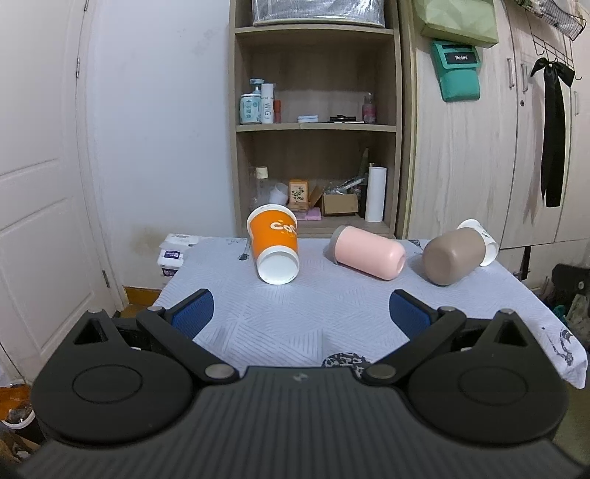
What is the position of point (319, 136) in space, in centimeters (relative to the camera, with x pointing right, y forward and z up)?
(7.9, 100.5, 34.2)

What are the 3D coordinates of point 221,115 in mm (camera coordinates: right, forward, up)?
(-319, 1046, 460)

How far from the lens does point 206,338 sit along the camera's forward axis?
287mm

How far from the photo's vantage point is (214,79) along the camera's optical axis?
99.2cm

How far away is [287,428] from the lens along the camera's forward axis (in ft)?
0.133

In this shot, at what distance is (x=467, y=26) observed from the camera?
457mm

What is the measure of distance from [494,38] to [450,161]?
39.7 cm

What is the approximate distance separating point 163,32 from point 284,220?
1.132m

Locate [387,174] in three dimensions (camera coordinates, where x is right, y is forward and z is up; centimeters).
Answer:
(28.6, 84.0, 16.8)

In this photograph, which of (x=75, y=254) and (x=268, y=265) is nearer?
(x=268, y=265)

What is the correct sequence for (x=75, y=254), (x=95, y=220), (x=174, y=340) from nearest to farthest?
(x=174, y=340)
(x=75, y=254)
(x=95, y=220)

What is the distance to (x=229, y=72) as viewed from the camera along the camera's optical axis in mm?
682

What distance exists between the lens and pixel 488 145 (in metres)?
0.662

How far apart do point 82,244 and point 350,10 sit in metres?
1.457

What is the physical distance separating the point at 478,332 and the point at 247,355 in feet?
0.805

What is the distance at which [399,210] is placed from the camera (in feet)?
2.667

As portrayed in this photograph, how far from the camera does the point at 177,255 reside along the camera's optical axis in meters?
0.968

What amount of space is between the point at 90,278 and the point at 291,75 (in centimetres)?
132.8

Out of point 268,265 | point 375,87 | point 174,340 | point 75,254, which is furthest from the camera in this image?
point 75,254

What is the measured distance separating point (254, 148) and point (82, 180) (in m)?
0.886

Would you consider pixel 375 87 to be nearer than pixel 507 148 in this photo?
No

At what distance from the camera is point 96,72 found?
3.038 ft
